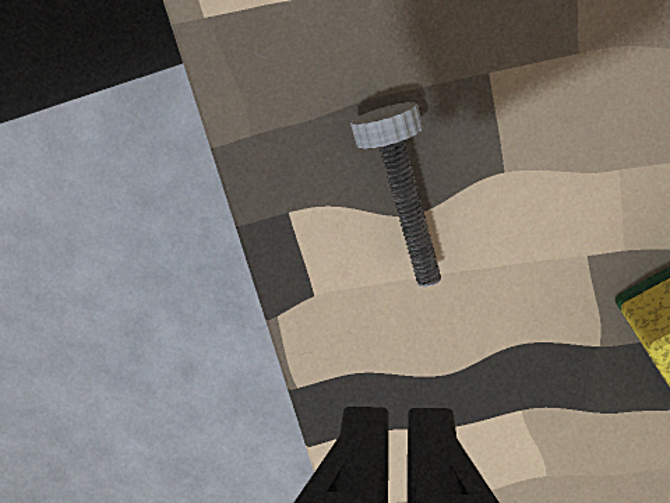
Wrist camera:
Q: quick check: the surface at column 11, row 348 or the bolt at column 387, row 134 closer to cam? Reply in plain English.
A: Closer: the bolt at column 387, row 134
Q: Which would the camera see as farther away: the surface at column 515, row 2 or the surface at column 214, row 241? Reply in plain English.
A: That's the surface at column 214, row 241.
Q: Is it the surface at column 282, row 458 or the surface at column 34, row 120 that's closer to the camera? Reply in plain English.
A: The surface at column 34, row 120, I think.
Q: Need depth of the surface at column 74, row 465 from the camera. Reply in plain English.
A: 114cm.
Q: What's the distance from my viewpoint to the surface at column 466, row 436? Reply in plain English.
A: About 27cm.
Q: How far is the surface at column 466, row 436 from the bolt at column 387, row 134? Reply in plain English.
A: Somewhere around 15cm.
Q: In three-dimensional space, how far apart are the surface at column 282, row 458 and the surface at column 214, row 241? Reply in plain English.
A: roughly 44cm
